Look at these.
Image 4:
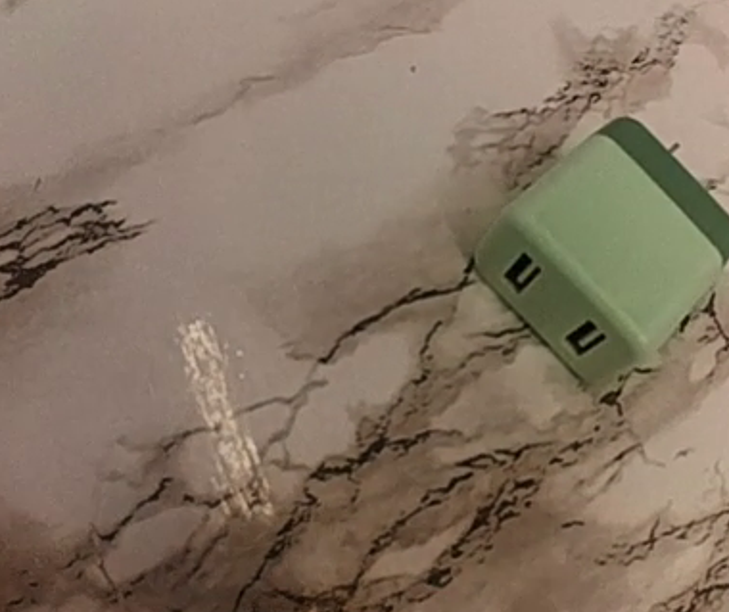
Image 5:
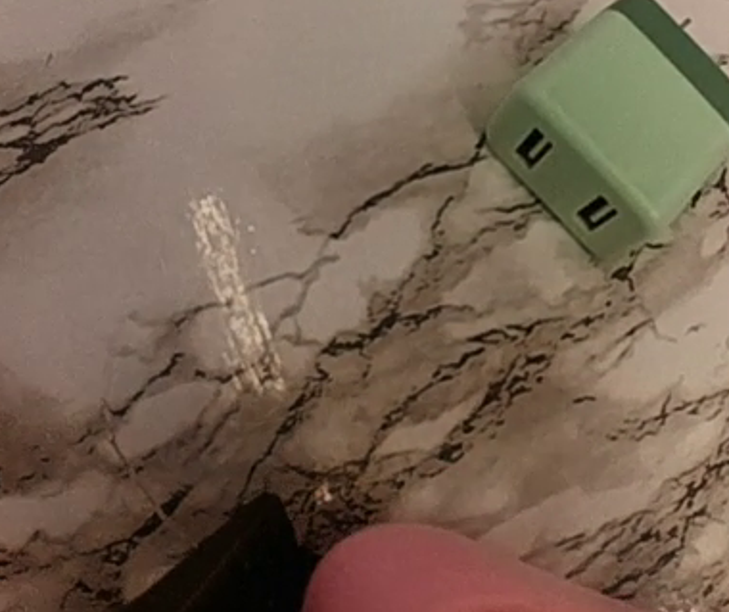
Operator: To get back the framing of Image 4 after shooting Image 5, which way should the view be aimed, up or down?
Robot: up
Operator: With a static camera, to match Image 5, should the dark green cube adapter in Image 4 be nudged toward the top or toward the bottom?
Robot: toward the top
